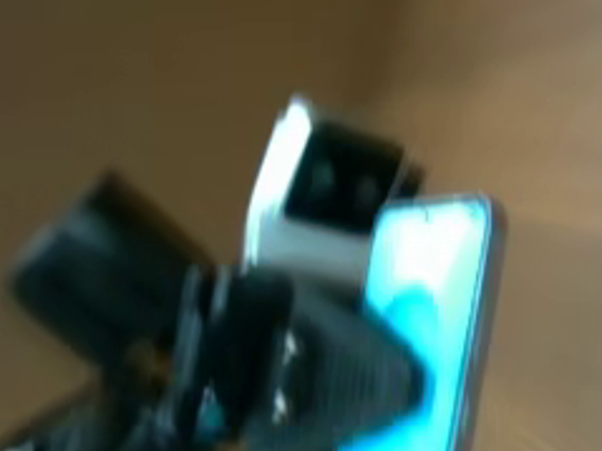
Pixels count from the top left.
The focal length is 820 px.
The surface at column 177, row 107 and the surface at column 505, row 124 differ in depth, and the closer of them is the surface at column 505, row 124.
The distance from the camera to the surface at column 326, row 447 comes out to 26.3 cm.
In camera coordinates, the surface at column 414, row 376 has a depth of 23.7 cm.
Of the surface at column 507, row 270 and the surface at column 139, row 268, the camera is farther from the surface at column 507, row 270.
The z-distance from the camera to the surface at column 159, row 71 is 91.1 cm.
